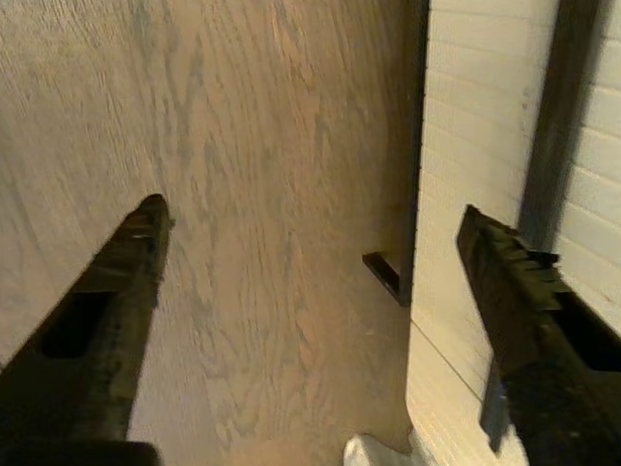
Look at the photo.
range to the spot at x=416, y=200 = 0.451 m.
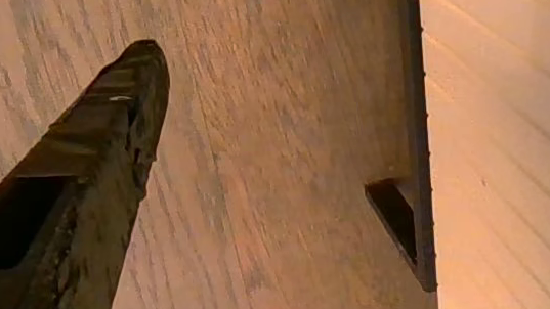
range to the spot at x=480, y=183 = 0.250 m.
